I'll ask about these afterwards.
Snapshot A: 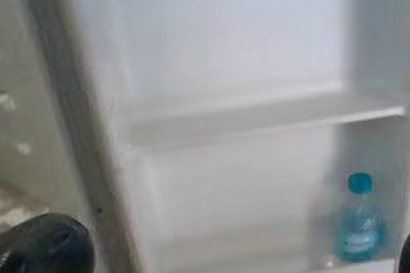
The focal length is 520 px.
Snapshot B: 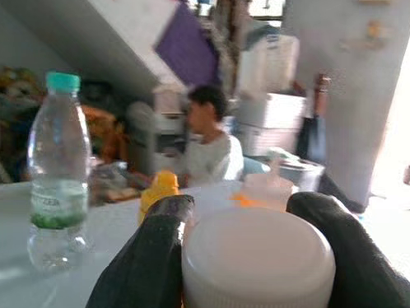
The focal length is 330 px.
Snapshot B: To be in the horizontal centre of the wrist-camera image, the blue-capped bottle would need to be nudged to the right.
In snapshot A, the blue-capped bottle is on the right.
